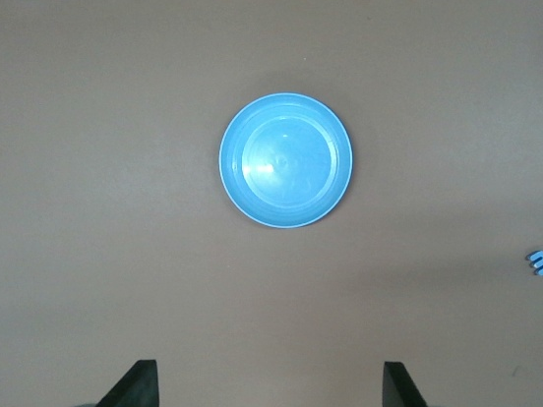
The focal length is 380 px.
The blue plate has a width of 0.20m.
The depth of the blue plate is 0.59m.
